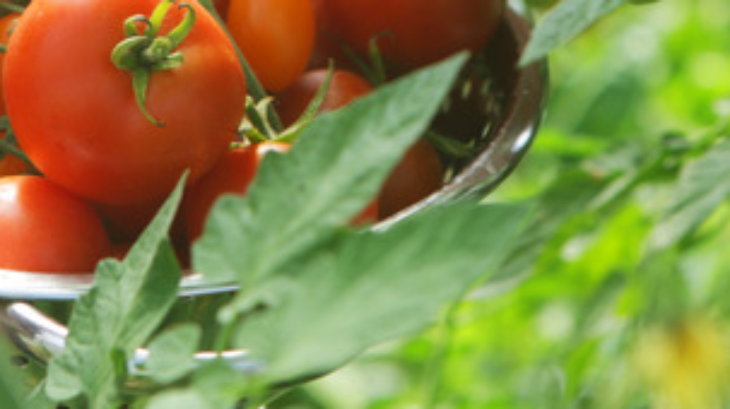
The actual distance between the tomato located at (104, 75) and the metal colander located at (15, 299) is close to 8 centimeters.
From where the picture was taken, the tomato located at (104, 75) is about 68 centimeters away.
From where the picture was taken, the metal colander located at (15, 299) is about 61 centimeters away.
